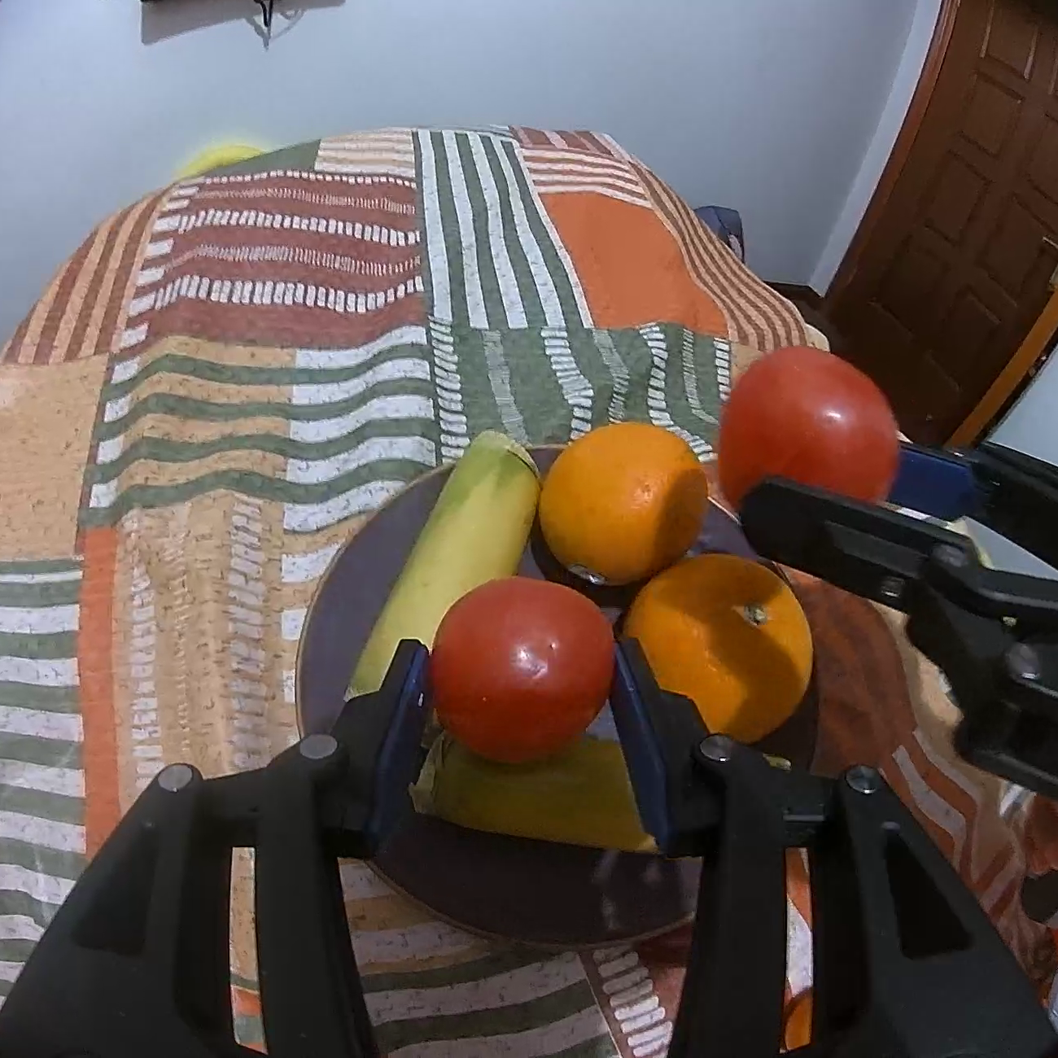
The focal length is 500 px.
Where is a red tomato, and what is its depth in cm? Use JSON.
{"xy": [520, 674], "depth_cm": 9.8}
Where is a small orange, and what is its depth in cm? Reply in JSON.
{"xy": [624, 497], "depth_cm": 16.4}
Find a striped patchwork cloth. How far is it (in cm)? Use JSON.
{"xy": [294, 332], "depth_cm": 24.0}
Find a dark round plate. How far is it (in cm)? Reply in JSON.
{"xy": [552, 894], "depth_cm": 12.5}
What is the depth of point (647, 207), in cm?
39.3
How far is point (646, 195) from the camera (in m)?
0.404
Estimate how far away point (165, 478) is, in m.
0.176
